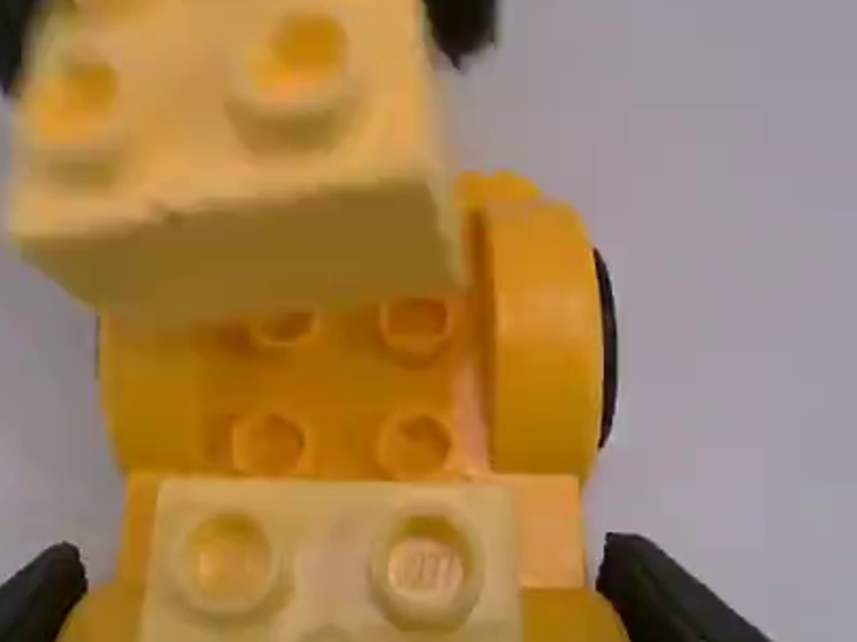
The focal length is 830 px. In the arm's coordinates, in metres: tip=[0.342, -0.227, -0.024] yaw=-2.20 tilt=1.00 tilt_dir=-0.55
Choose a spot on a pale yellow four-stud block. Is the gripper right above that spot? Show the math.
Pale yellow four-stud block: at (326, 638)
Where the gripper would land: (347, 586)
Offset right in the image ≈ 0.001 m
Offset up in the image ≈ -0.008 m
Image right, in the arm's axes = (cos(yaw), sin(yaw)) = (cos(-2.20), sin(-2.20)) = (-0.589, -0.808)
Image up, in the arm's axes = (-sin(yaw), cos(yaw)) = (0.808, -0.589)
Move = offset right * image right + offset up * image up = 0.001 * (-0.589, -0.808) + (-0.008) * (0.808, -0.589) = (-0.007, 0.004) m
Target = tip + move = (0.342, -0.227) + (-0.007, 0.004) = (0.335, -0.223) m
Distance to move = sqrt((-0.007)^2 + 0.004^2) = 0.008 m
Lined up (within 0.02 m)? 0.008 < 0.02, so yes
